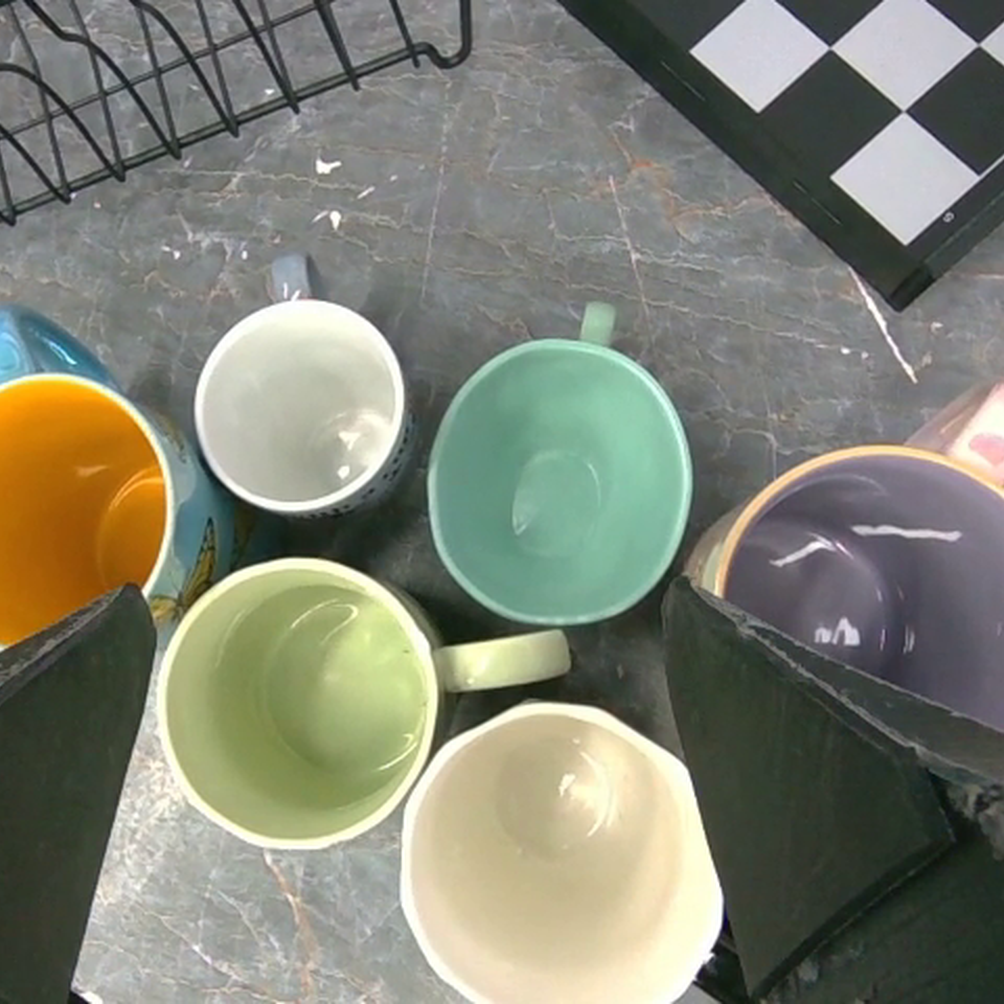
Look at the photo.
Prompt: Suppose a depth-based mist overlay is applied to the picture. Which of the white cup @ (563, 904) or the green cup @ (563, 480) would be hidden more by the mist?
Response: The green cup.

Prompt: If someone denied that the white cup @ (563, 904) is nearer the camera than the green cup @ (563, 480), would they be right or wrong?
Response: Wrong.

